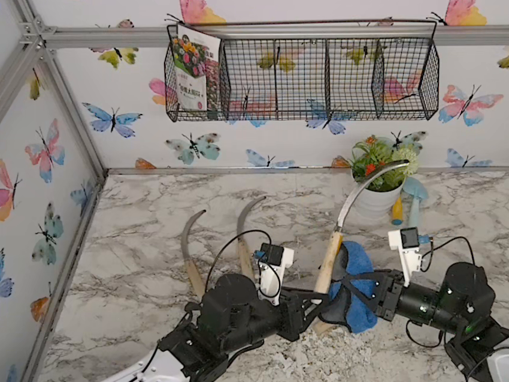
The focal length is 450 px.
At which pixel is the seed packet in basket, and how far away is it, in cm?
(195, 54), 89.2 cm
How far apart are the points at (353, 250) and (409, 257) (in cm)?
9.4
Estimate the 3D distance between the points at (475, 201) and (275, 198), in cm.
51.8
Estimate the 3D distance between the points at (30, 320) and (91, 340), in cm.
16.6
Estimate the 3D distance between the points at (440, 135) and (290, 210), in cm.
43.8
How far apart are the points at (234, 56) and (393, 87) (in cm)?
36.1
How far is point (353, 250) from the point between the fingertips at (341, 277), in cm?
5.0
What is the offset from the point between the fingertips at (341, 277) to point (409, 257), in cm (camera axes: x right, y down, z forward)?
10.5, -3.7, -4.1
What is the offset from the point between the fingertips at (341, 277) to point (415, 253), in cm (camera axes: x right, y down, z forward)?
11.4, -4.3, -4.2
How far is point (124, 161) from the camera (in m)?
1.249
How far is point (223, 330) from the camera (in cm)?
61.4
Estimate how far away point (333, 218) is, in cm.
113.8
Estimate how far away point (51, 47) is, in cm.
96.4
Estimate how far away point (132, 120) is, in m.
1.143
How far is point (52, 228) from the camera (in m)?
1.059
